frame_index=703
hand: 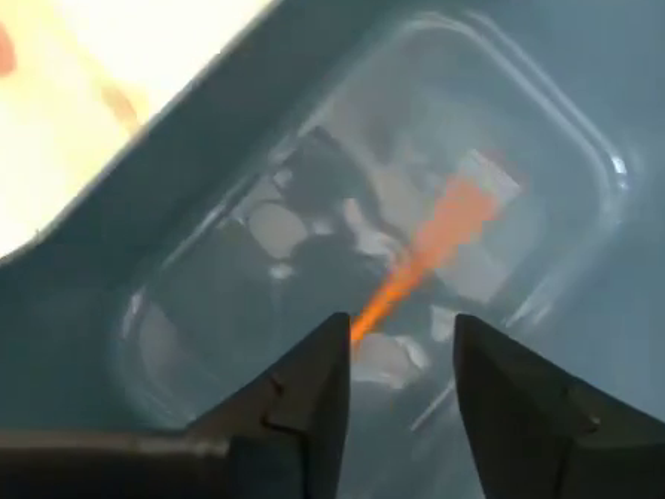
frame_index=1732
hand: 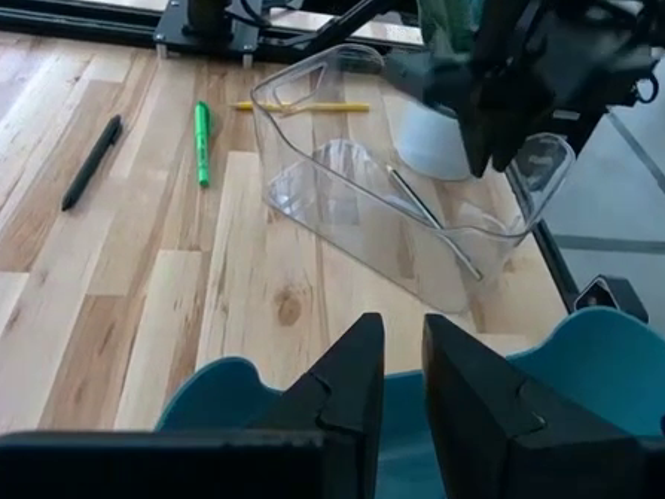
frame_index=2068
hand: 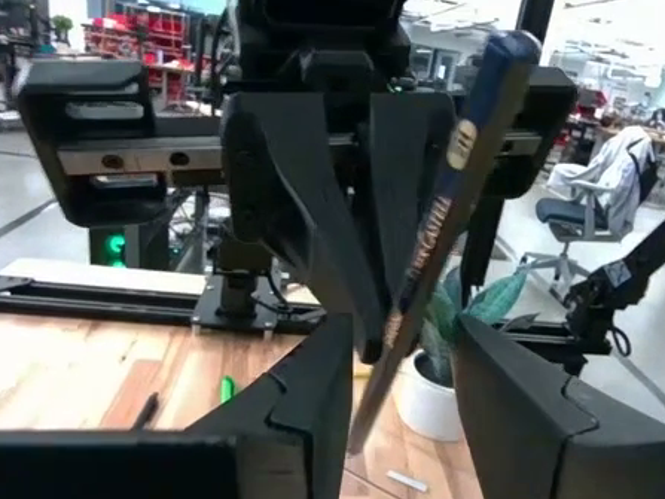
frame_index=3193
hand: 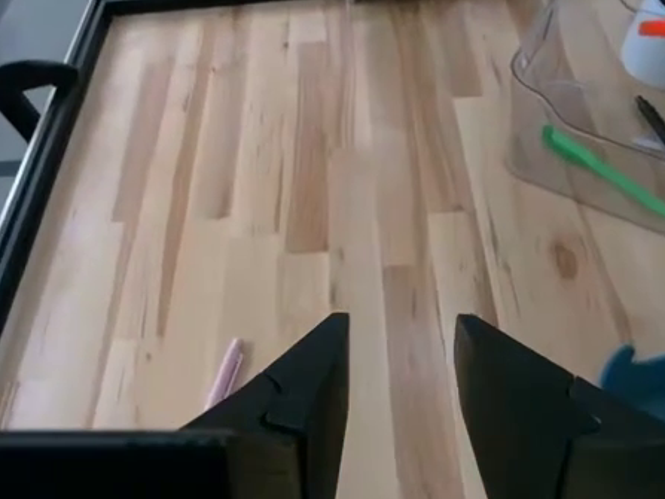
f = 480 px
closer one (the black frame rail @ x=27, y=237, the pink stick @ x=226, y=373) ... the pink stick
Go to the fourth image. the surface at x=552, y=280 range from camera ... 382 millimeters
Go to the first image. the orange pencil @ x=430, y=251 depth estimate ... 230 millimeters
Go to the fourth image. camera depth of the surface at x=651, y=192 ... 401 millimeters
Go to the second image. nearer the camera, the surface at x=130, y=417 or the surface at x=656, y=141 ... the surface at x=130, y=417
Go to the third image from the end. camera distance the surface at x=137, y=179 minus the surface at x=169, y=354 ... 121 millimeters
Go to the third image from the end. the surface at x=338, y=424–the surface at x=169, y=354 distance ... 320 millimeters
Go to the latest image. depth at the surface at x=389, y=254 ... 414 millimeters
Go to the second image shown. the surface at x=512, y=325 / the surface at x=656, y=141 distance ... 2675 millimeters
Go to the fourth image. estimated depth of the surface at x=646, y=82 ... 482 millimeters
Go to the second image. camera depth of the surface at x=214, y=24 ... 636 millimeters
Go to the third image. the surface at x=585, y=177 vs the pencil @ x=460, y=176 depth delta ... 3160 millimeters
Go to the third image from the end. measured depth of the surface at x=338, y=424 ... 60 millimeters
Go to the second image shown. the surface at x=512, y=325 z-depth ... 409 millimeters
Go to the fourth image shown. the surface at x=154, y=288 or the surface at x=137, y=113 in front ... the surface at x=154, y=288
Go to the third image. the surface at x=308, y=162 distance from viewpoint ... 140 millimeters
